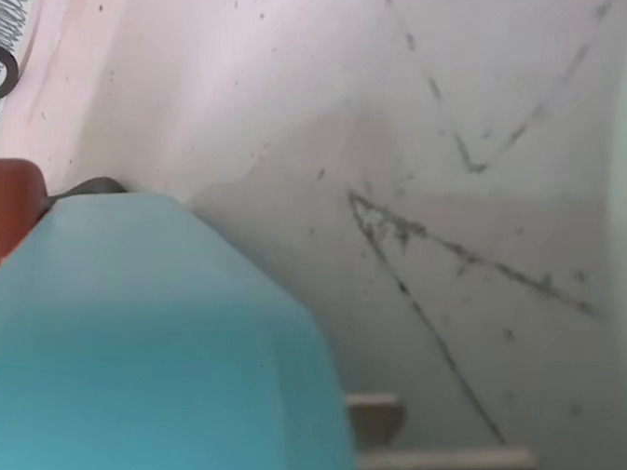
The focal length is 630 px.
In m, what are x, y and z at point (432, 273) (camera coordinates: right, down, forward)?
(0.016, 0.005, 0.104)

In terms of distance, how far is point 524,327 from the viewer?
9.3 centimetres

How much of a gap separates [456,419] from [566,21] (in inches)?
2.00

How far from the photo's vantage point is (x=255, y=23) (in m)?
0.145

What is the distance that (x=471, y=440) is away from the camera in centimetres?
9.7

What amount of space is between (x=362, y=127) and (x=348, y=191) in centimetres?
1.1

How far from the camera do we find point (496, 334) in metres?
0.095

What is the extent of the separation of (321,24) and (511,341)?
6.5 cm

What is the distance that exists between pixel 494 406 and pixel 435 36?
0.051 m

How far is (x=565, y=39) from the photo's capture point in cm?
9.1

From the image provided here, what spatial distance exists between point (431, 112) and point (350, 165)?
0.058ft

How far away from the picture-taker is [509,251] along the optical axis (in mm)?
95

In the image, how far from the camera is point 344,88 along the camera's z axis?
0.121m

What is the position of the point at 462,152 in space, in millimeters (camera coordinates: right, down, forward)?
(19, -11, 101)

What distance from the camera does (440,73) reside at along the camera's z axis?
105 mm

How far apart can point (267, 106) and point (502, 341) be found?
0.222 ft

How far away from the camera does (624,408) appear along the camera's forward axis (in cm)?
8.4

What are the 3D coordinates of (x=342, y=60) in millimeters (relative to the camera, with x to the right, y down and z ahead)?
(4, -30, 122)

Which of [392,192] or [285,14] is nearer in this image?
[392,192]
